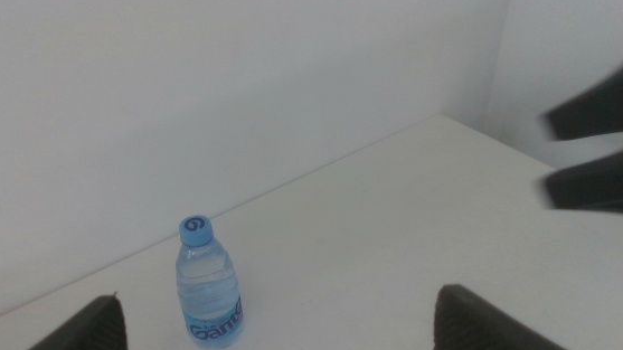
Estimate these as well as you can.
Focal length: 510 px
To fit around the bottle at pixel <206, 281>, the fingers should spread 60 millimeters.
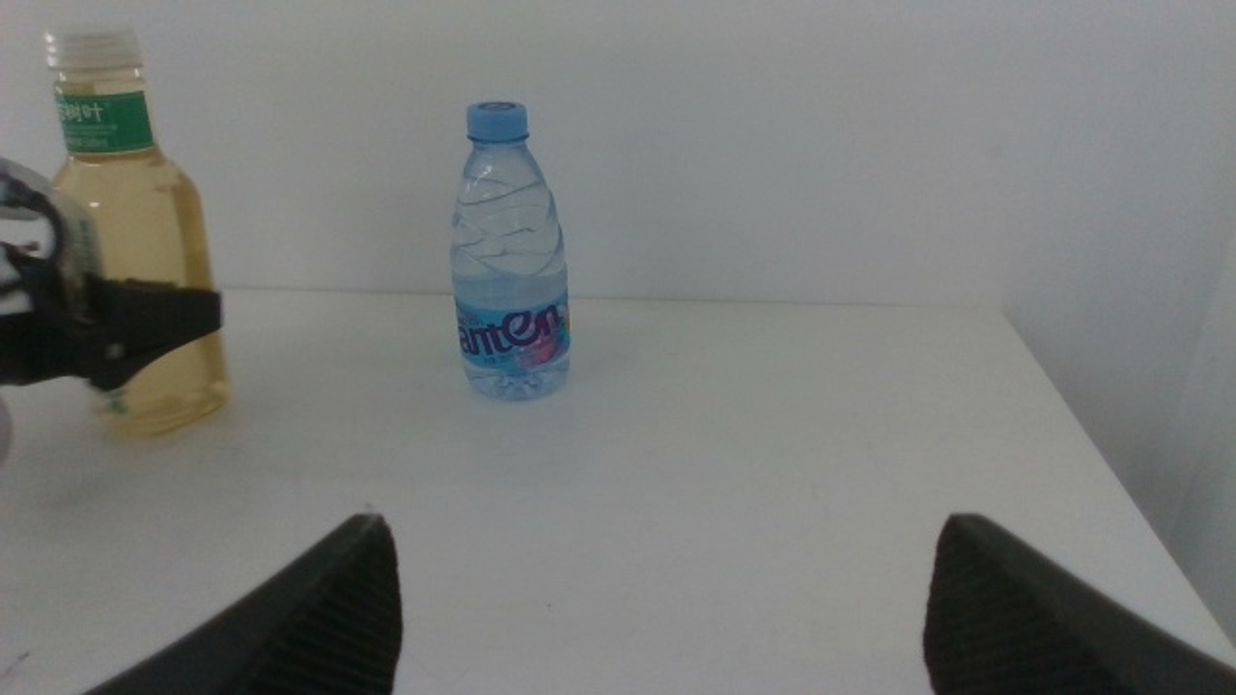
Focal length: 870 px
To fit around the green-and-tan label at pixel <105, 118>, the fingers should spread 26 millimeters.
